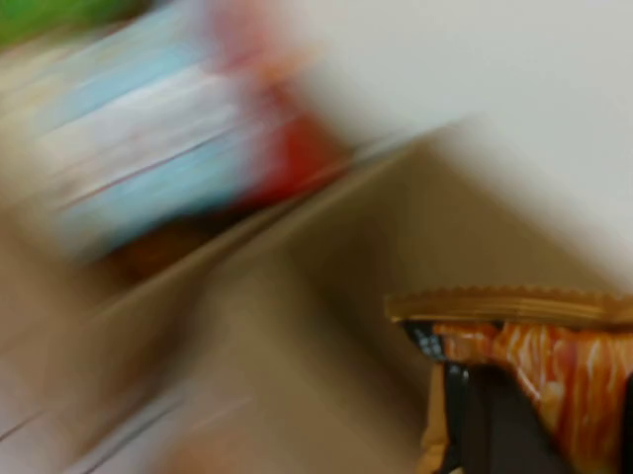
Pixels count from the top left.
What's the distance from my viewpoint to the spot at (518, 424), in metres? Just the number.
0.090
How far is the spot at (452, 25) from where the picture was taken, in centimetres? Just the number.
35.2
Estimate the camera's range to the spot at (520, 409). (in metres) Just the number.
0.095
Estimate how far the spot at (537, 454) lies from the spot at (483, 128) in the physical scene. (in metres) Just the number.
0.285
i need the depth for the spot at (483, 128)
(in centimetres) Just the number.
34.2
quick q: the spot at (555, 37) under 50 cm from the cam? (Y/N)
Y
